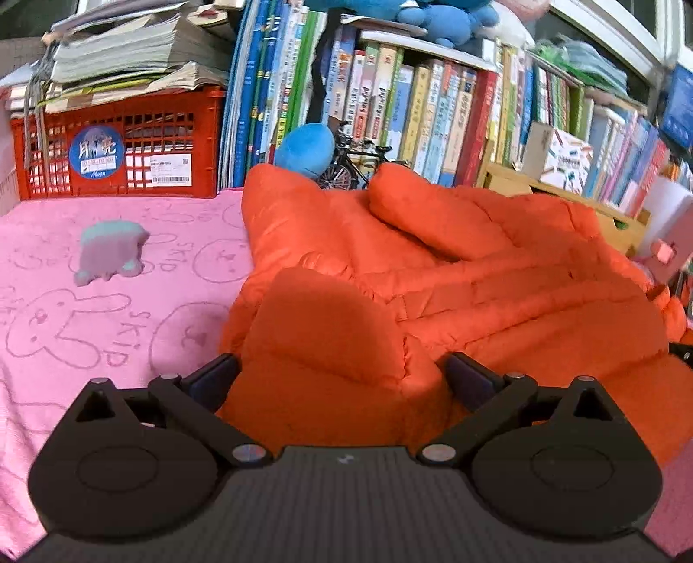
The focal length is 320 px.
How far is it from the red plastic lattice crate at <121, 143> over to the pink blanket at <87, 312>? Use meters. 0.267 m
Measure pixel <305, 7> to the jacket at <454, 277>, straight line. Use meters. 0.363 m
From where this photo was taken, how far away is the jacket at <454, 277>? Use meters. 0.160 m
